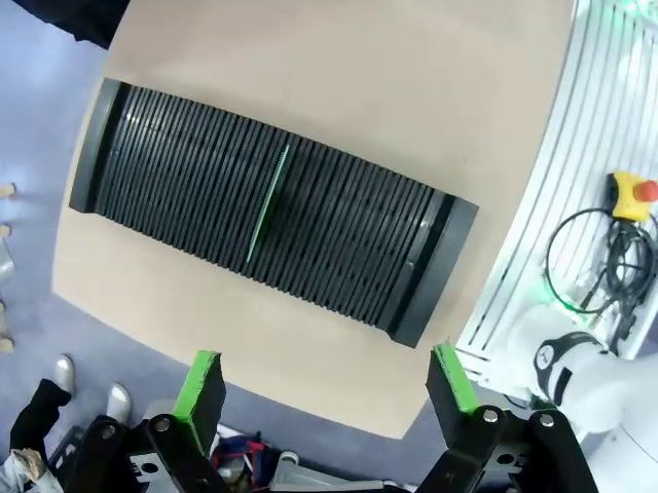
Q: In the real world, how wide is the slotted black rack at (357, 238)? [cm]
A: 17.4
Q: What distance is the green strip at (284, 154) from the camera at? [cm]
A: 39.9
Q: distance from camera to the slotted black rack at (357, 238)? [cm]
A: 41.8
